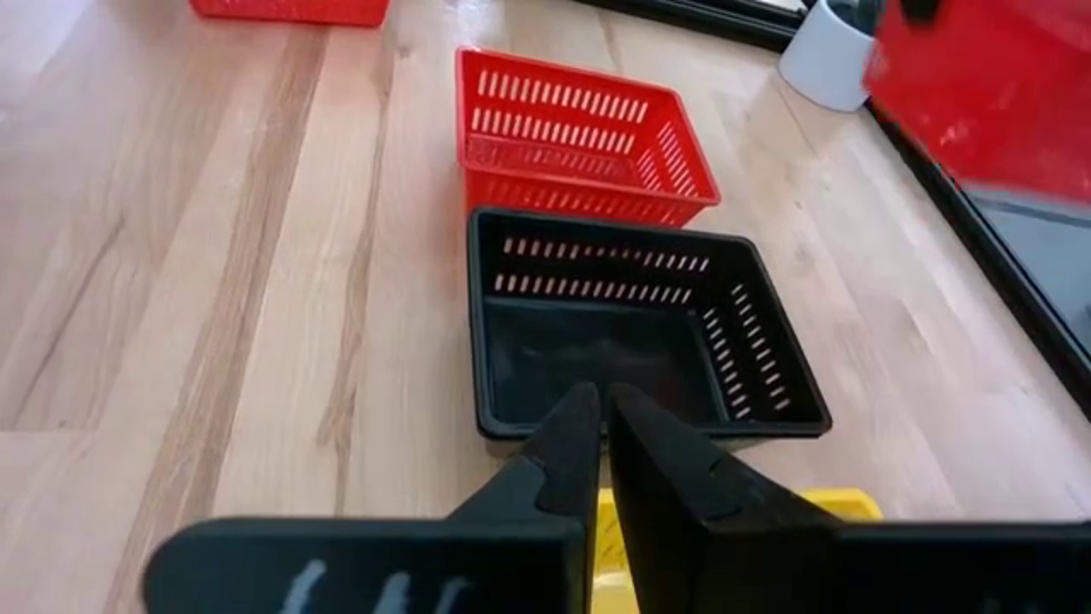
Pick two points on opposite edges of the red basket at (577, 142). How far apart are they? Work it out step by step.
Actual span ≈ 15.5 cm
Opposite edges: (459, 128), (699, 148)
Apparent span = √((699 − 459)² + (148 − 128)²) = 241 px
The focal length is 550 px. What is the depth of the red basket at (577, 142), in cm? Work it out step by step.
Depth = focal length × actual span ÷ apparent span = 550 × 15.5 ÷ 241 = 35.4 cm
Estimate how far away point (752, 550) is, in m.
0.047
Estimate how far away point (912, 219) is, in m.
0.475
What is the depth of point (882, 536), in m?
0.034
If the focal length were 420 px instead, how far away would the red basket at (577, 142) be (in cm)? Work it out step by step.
Depth = focal length × actual span ÷ apparent span = 420 × 15.5 ÷ 241 = 27.0 cm
